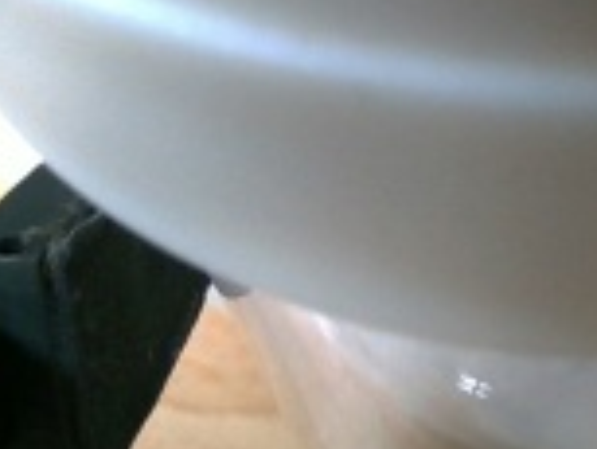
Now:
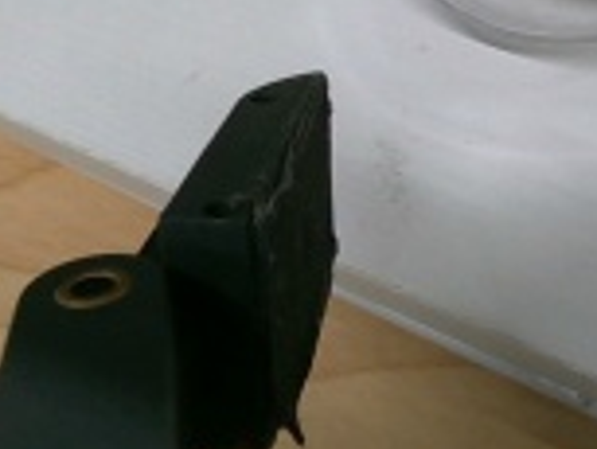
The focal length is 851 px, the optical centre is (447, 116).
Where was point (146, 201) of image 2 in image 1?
hidden
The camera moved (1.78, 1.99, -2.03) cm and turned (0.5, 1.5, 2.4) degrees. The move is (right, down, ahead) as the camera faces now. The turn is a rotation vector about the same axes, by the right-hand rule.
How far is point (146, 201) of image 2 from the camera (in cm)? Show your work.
In image 1: hidden, so can't triangulate
Estimated depth ~ 16.4 cm
